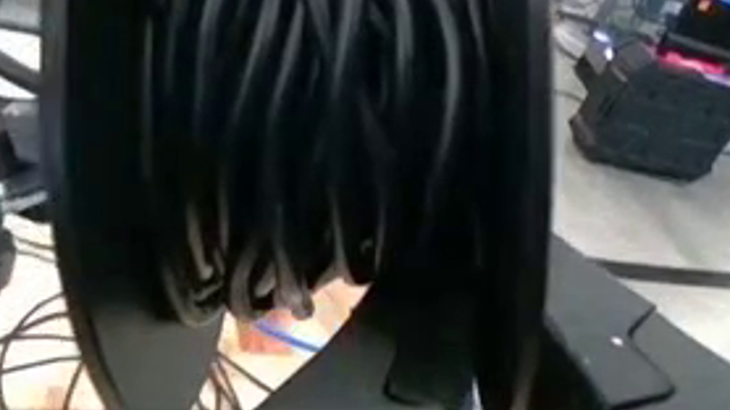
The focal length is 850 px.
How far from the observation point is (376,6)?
9.4 cm

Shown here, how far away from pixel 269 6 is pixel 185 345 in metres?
0.042

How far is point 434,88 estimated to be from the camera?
9.3 centimetres

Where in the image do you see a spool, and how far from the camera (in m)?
(305, 69), 0.094 m

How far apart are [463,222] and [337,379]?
0.036m

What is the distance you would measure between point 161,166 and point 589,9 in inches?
148.13

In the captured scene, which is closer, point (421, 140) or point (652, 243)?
point (421, 140)

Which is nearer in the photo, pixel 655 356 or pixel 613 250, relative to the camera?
pixel 655 356

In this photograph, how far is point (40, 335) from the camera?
44.3 cm

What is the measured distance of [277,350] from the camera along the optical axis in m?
0.493

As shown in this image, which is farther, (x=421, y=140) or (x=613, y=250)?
(x=613, y=250)

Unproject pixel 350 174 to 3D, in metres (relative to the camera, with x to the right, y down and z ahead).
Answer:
(-0.002, -0.004, 0.094)

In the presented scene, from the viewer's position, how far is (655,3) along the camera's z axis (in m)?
3.081

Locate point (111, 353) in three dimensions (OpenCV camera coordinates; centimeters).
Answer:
(-2.6, 1.5, 9.1)

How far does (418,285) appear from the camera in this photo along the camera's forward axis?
0.266 ft

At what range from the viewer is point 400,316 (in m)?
0.074

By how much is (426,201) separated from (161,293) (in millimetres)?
32

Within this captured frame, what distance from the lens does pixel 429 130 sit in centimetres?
9.4
